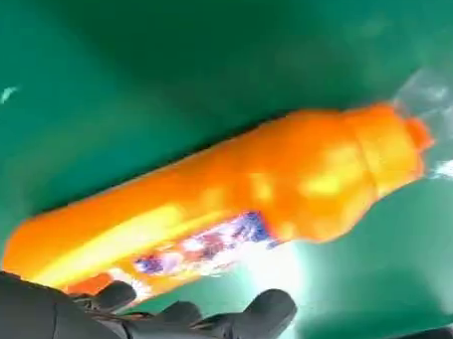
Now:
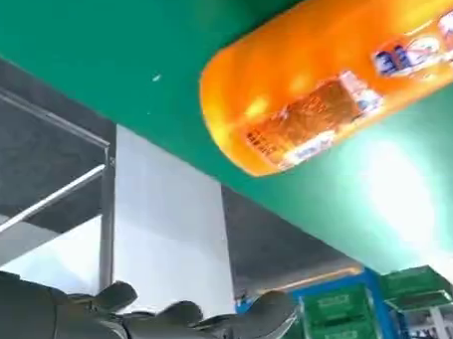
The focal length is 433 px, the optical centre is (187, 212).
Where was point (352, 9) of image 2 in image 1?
[119, 221]
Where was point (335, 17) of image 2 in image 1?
[107, 224]
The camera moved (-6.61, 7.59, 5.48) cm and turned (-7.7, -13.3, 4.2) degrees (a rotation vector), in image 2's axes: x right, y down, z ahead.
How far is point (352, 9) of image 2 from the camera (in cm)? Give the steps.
In image 1: (119, 221)
Lens distortion: small
Without the rotation = (119, 221) rotated by (7.7, 13.3, -4.2) degrees = (219, 164)
Shift in y = 164 − 9 = 155 px
Pixels from centre = 164 − 212 = -48 px
Depth = (focal length × move down − pixels from centre × move ahead) ÷ shift = (433 × 7.59 − (-48) × 5.48) ÷ 155 = (3286.47 − (-263.04)) ÷ 155 = 3549.51 ÷ 155 = 22.9 cm
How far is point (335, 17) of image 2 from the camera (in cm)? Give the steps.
In image 1: (107, 224)
Lens distortion: small
Without the rotation = (107, 224) rotated by (7.7, 13.3, -4.2) degrees = (207, 168)
Shift in y = 168 − 17 = 151 px
Pixels from centre = 168 − 212 = -44 px
Depth = (focal length × move down − pixels from centre × move ahead) ÷ shift = (433 × 7.59 − (-44) × 5.48) ÷ 151 = (3286.47 − (-241.12)) ÷ 151 = 3527.59 ÷ 151 = 23.4 cm
